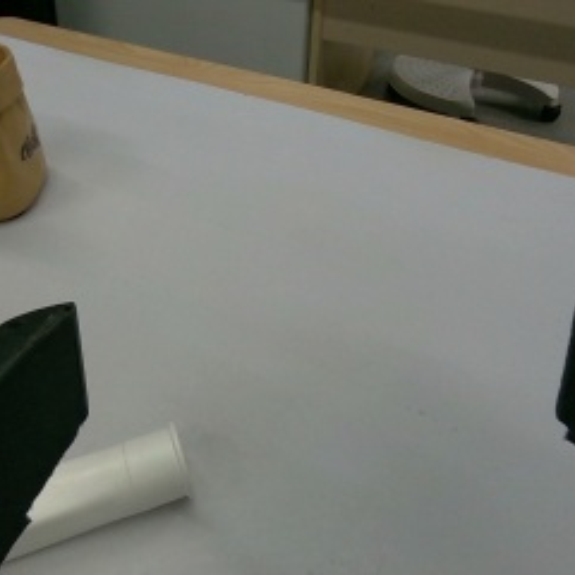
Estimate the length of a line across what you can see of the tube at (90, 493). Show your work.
True size ≈ 2.4 cm
Endpoints: (78, 457), (102, 525)
Apparent size = √((102 − 78)² + (525 − 457)²) = 72 px
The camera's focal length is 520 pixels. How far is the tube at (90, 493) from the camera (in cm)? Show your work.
Distance from the camera = focal length × true size / apparent size = 520 × 2.4 / 72 = 17.3 cm
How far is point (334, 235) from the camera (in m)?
0.299
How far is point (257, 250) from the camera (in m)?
0.287
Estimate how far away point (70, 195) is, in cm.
32.1
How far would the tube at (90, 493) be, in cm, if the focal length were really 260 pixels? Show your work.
Distance from the camera = focal length × true size / apparent size = 260 × 2.4 / 72 = 8.7 cm
